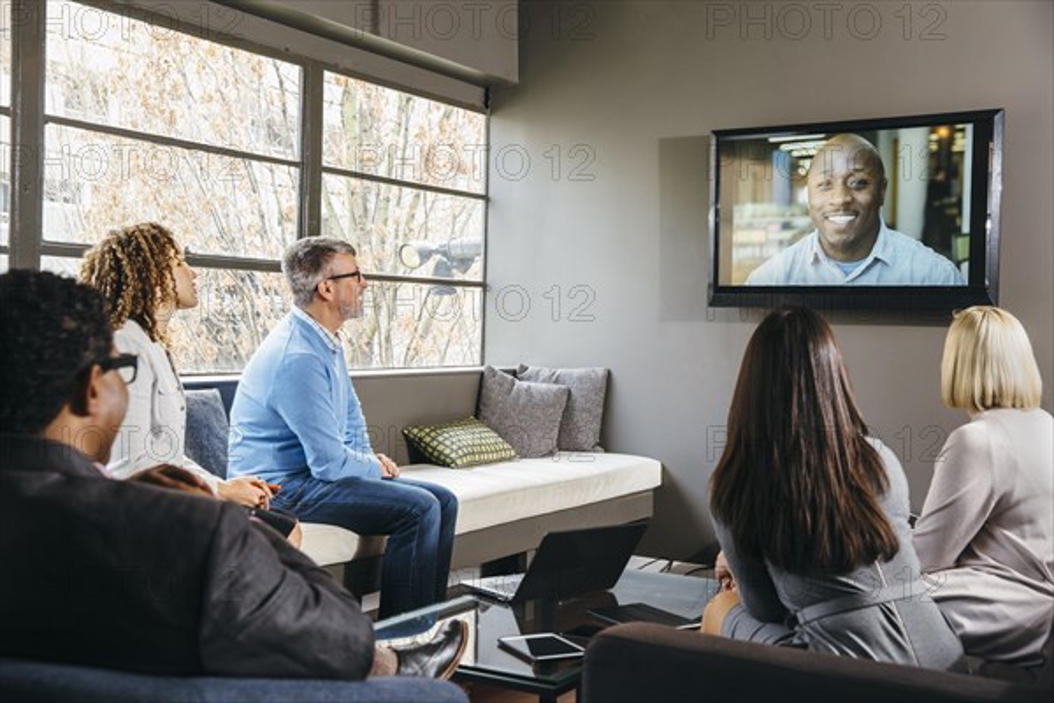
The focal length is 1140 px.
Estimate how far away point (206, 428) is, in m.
3.740
